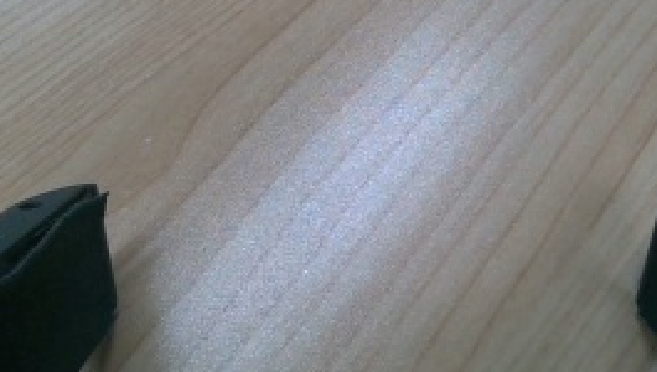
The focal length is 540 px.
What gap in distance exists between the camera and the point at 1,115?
114 millimetres

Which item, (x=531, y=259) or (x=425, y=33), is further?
(x=425, y=33)

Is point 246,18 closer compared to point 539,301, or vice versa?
point 539,301

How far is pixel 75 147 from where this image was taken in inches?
4.34

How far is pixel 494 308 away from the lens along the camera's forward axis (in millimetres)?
95

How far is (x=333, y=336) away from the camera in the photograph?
9.3 centimetres

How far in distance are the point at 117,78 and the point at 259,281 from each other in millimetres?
55

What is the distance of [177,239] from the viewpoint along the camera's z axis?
0.101m

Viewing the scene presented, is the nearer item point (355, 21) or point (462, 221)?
point (462, 221)

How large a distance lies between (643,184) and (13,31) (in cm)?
13.8

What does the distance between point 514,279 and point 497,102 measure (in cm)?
3.8

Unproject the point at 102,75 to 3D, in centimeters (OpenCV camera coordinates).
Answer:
(-4.8, -2.4, 11.8)

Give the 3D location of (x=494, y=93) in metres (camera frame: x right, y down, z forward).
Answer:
(0.035, -0.020, 0.115)

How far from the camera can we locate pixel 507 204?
104mm

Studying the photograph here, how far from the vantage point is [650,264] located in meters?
0.082

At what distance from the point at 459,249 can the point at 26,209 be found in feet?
0.234

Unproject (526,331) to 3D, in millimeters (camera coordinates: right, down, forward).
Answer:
(35, 26, 93)

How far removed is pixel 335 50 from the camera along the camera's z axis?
120 mm

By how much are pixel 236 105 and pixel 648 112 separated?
0.087 meters

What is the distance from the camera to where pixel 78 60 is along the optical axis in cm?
11.9

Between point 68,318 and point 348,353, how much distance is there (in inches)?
1.76
